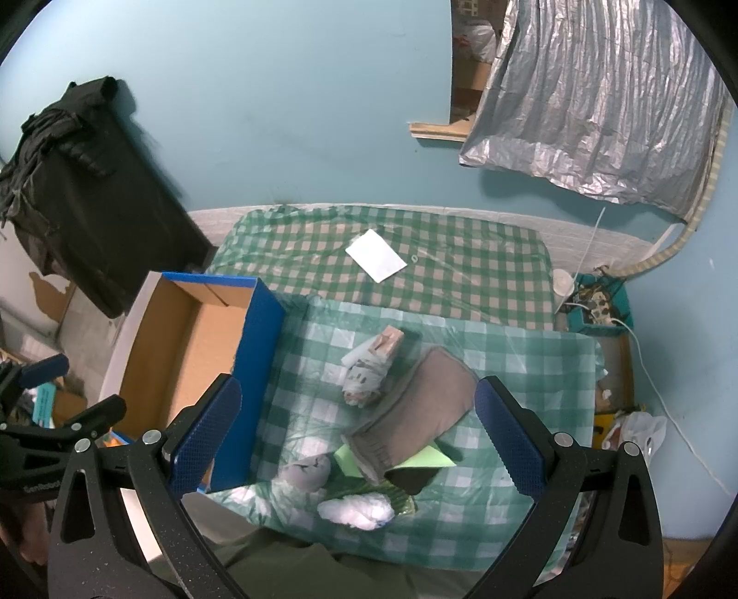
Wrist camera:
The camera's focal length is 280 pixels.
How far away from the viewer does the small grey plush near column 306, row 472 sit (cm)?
31.1 centimeters
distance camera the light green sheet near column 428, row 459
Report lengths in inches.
12.0 inches
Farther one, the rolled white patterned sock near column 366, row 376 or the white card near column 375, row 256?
the white card
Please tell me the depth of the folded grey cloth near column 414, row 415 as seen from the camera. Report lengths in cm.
32.8 centimeters
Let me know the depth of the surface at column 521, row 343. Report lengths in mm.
391 millimeters
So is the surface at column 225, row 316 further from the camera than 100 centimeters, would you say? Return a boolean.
false
